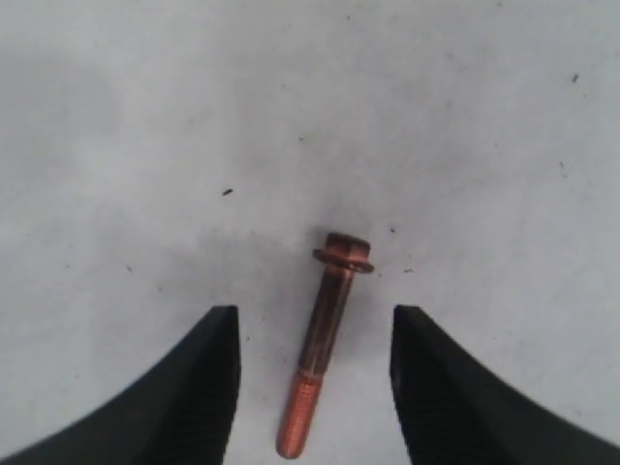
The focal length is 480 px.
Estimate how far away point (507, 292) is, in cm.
16.2
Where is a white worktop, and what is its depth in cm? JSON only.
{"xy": [146, 116], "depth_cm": 15.2}
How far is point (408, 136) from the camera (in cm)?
15.9
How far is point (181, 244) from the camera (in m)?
0.152
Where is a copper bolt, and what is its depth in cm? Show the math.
Location: (325, 339)
Endpoints: (309, 429), (348, 235)
Apparent span = √((348 - 309)² + (429 - 235)²) = 198 px
Real span ≈ 6.3 cm
Depth = focal length · real span / apparent span = 480 · 6.3 / 198 = 15.3 cm
